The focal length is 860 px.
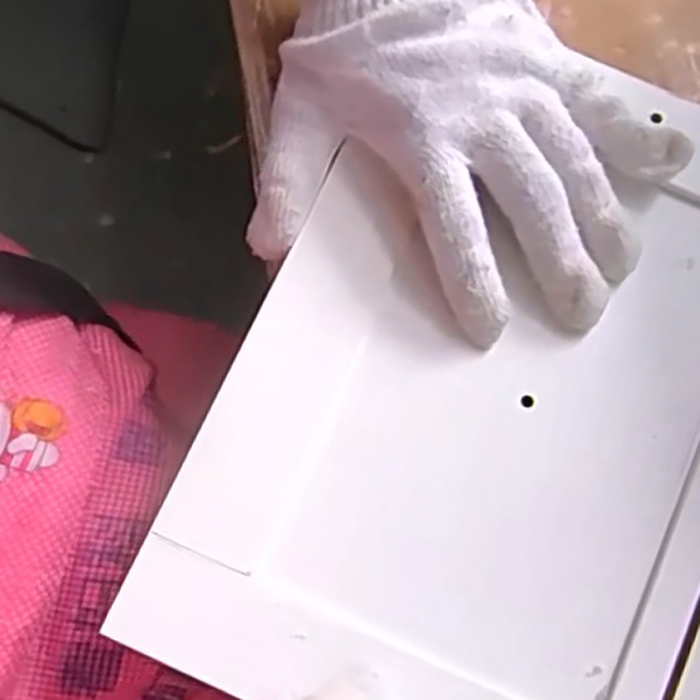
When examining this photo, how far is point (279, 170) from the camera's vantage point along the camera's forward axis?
34.2cm

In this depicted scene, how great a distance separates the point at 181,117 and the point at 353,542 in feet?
3.303

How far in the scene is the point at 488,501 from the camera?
0.321 m

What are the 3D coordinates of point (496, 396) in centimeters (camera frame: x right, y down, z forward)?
(5.6, 1.9, 33.1)

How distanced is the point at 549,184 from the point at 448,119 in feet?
0.144

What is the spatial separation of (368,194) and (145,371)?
171mm

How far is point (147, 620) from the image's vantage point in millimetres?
301

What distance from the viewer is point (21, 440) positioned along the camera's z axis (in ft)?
1.246

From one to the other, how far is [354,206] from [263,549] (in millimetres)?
138

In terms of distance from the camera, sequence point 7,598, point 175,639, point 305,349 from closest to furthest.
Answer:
point 175,639
point 305,349
point 7,598

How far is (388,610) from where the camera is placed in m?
0.306

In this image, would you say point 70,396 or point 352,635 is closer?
point 352,635

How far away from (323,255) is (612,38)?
0.532 ft

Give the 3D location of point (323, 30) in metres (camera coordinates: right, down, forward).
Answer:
(-0.010, -0.120, 0.338)

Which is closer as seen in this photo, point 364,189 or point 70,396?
point 364,189

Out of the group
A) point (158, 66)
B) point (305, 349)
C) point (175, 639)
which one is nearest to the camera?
point (175, 639)

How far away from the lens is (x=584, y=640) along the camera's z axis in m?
0.303

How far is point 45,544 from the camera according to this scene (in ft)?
1.229

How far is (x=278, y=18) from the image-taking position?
1.267 feet

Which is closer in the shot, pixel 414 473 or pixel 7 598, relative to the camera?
pixel 414 473

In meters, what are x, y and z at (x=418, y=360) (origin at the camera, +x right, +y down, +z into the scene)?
(0.027, 0.004, 0.335)

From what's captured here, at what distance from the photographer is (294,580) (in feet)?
1.008

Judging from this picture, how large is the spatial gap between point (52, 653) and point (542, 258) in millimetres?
274
